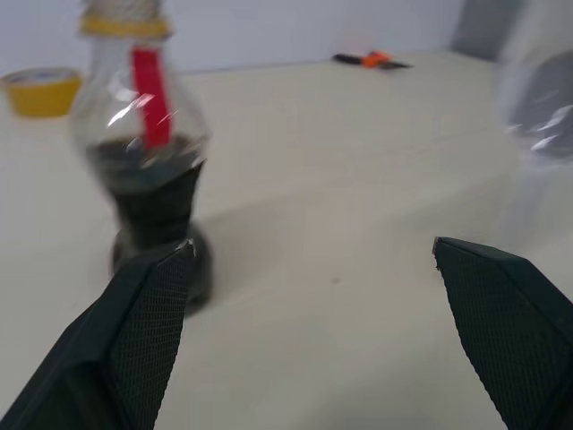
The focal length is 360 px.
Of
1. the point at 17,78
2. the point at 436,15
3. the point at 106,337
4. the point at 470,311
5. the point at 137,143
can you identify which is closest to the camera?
the point at 106,337

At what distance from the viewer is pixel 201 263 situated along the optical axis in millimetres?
208

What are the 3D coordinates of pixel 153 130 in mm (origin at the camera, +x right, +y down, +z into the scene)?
(-57, -37, 151)

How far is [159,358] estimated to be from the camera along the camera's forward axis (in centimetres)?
7.5

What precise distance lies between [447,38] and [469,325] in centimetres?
102.8

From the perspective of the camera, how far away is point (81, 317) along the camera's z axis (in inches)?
2.53

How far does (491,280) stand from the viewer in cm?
7.7

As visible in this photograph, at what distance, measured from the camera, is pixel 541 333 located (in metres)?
0.063

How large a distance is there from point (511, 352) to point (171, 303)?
0.243 feet

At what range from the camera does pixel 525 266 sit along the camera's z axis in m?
0.073

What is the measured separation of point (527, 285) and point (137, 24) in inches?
5.94

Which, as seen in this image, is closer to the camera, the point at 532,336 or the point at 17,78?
the point at 532,336

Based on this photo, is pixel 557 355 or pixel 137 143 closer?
pixel 557 355

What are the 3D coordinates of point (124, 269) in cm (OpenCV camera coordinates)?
(-3.5, 1.1, 7.5)

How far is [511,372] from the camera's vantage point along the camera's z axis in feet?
0.230

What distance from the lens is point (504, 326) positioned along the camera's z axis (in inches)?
2.85

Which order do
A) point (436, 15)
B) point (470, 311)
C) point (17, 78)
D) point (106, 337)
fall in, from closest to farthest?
point (106, 337), point (470, 311), point (17, 78), point (436, 15)

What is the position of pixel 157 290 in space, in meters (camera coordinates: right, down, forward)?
(-0.027, 0.016, 0.075)

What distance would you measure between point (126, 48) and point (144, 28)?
0.42 inches

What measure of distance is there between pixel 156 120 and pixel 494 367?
0.146 metres

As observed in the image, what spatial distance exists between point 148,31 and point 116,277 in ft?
0.355

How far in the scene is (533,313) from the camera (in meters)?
0.065

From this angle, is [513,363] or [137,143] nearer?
[513,363]
